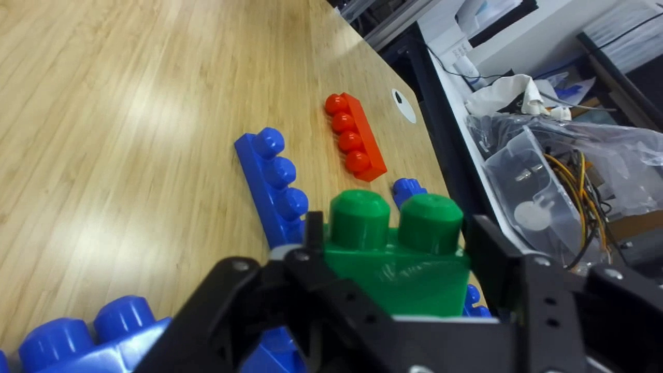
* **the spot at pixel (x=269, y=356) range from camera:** 23.0 cm
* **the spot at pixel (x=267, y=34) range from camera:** 51.9 cm
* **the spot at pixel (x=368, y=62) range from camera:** 80.4 cm
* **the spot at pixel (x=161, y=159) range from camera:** 28.7 cm
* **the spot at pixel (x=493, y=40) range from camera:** 166.5 cm
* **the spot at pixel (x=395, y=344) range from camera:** 7.7 cm
